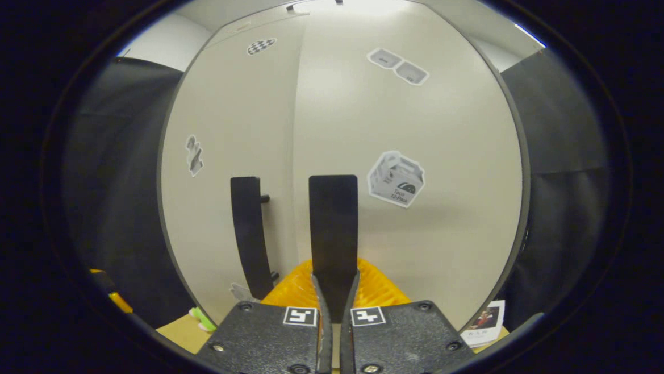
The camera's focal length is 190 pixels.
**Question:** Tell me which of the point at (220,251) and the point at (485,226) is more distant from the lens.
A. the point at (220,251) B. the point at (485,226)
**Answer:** A

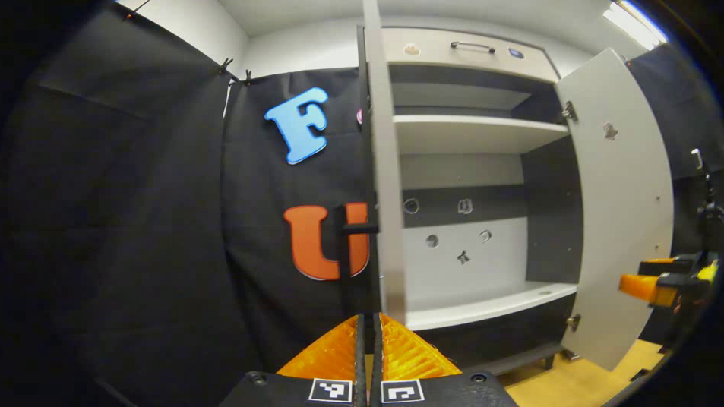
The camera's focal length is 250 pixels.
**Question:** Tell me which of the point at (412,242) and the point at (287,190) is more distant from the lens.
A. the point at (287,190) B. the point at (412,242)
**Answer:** A

